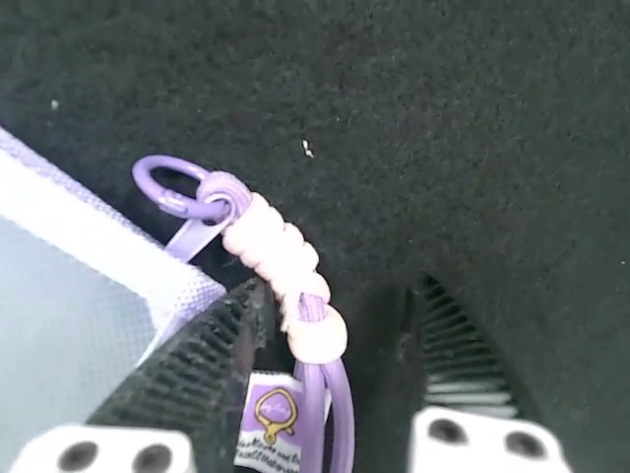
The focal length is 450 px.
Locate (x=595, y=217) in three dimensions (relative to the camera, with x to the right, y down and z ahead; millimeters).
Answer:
(101, -5, 158)

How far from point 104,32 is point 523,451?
129 millimetres

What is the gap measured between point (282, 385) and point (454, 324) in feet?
0.171

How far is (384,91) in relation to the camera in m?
0.133

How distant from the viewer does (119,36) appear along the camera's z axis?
0.114m

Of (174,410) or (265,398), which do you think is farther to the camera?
(265,398)

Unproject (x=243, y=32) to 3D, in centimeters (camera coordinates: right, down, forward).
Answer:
(-1.8, -5.4, 12.1)

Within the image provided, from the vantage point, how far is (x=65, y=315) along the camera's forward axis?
12.4 cm

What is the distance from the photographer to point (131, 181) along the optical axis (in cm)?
12.2

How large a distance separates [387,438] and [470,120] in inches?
4.25

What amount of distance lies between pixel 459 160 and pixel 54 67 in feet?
0.383

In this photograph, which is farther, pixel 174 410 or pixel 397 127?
pixel 397 127

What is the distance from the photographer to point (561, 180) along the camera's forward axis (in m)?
0.152

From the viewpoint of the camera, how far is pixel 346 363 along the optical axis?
14.5 centimetres

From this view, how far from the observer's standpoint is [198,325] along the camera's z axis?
0.107 metres

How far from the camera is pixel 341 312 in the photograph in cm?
14.2

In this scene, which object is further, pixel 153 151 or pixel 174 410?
pixel 153 151
